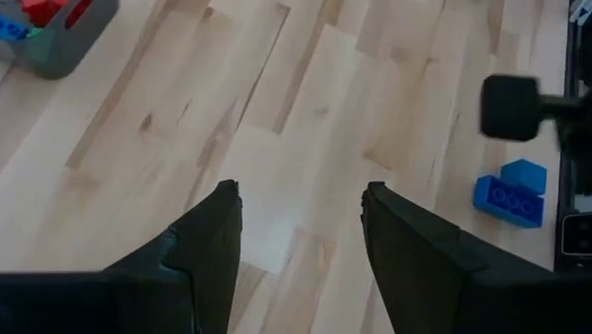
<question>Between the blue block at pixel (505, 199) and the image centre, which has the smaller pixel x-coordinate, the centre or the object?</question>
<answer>the centre</answer>
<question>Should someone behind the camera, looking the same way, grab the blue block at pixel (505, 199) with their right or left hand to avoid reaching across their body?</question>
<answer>right</answer>
